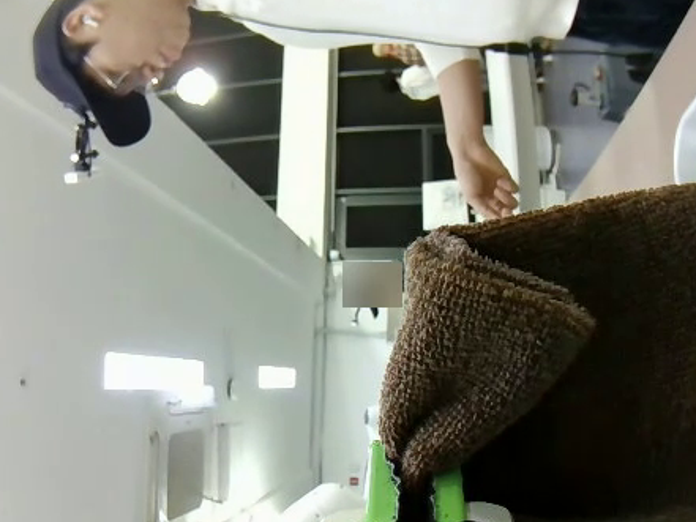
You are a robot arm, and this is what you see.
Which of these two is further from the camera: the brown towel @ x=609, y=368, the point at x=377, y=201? point at x=377, y=201
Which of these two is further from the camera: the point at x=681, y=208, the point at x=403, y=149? point at x=403, y=149
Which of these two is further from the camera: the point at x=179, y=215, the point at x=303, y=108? point at x=303, y=108
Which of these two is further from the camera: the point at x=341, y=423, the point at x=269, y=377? point at x=341, y=423
